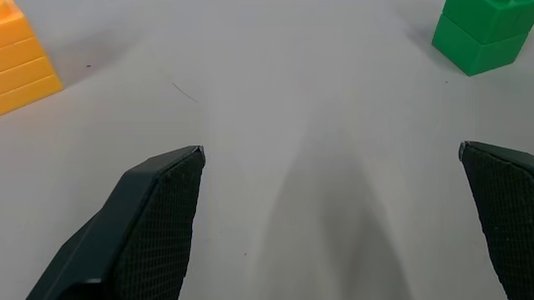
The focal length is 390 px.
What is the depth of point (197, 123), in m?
0.166
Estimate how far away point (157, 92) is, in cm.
17.9
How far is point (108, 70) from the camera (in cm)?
19.0
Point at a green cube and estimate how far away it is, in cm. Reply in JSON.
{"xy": [476, 57], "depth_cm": 18.8}
